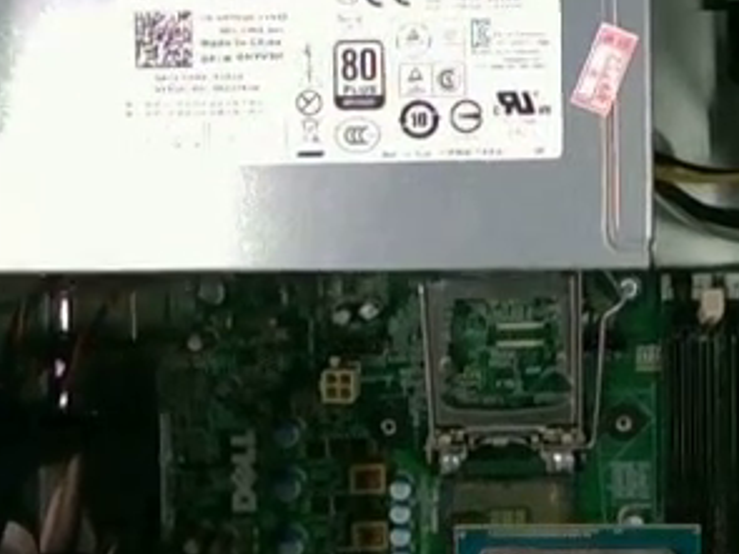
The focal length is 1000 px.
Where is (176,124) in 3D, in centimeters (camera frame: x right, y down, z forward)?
(-3.3, -2.7, 17.9)

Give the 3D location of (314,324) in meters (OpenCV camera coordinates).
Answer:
(-0.017, 0.015, 0.324)

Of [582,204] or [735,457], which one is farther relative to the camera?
[735,457]

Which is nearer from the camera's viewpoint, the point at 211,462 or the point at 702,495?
the point at 702,495

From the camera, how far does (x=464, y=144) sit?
0.173 metres

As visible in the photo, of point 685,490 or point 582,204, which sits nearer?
point 582,204

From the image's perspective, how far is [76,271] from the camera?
0.604 feet

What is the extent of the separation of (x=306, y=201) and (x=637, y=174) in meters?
0.058

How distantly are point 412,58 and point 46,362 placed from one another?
15.6 cm

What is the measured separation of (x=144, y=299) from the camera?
312 mm

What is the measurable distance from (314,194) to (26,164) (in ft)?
0.166

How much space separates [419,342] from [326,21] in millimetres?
161

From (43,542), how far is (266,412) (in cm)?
10.5

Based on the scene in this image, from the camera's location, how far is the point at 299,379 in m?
0.325

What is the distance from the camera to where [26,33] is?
0.595 feet

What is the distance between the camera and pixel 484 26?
0.171 metres

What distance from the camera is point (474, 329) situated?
1.038 ft

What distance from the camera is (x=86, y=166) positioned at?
18.2 centimetres

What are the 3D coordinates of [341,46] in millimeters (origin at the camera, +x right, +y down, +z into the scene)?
(-5, -40, 175)

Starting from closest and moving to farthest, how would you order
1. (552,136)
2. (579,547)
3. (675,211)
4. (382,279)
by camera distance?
(579,547) → (552,136) → (675,211) → (382,279)

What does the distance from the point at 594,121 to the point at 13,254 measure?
0.104 metres

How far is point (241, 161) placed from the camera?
17.8cm

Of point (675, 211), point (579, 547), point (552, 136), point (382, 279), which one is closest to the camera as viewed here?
point (579, 547)
